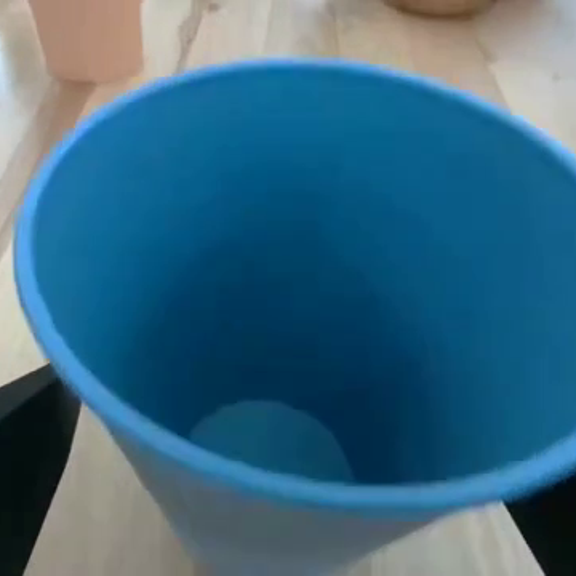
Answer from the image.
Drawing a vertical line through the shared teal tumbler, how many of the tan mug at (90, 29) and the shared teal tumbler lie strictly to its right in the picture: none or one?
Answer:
None.
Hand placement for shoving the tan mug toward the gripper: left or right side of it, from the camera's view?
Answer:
Left.
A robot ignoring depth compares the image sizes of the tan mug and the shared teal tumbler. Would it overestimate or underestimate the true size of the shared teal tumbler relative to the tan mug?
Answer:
Overestimate.
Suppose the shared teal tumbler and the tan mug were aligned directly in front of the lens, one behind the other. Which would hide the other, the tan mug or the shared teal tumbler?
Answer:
The shared teal tumbler.
